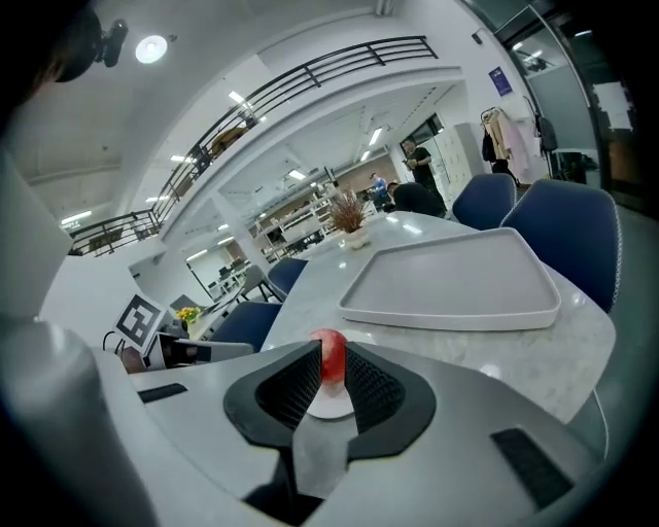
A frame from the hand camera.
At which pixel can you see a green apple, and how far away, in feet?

I don't see a green apple.

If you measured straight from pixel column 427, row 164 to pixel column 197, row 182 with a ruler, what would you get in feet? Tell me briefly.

~14.0 ft

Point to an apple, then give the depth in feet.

column 332, row 353, 0.6 ft

